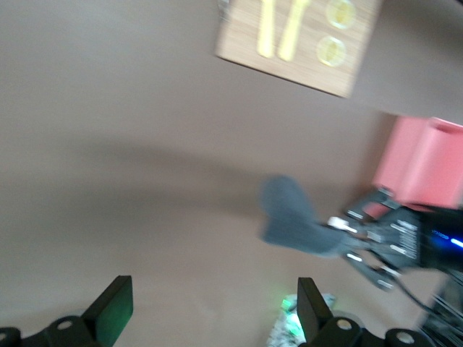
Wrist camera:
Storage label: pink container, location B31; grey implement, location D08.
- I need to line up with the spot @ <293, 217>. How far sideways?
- 88 millimeters right
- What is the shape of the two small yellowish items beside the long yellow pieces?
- Round, like discs
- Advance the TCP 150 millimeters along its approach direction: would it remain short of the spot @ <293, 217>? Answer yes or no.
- yes
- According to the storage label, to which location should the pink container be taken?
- The pink container should be taken to location B31.
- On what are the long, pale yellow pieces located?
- On a light wooden board
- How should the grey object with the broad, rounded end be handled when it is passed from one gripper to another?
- It should be held steadily and released only once the receiving gripper has a secure grasp.
